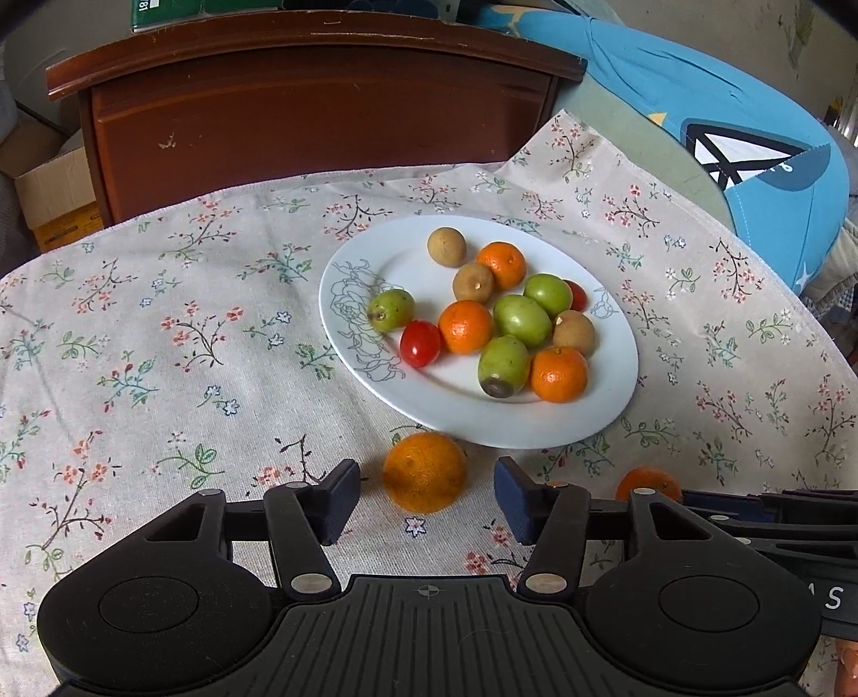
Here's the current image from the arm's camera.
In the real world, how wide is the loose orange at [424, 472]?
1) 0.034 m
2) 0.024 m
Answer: 1
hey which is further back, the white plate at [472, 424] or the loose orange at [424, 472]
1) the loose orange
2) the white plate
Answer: 2
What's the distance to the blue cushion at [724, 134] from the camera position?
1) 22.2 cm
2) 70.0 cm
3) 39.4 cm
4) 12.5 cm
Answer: 1
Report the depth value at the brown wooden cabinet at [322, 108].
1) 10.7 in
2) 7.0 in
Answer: 1
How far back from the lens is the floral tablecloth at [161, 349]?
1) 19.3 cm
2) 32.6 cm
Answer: 1
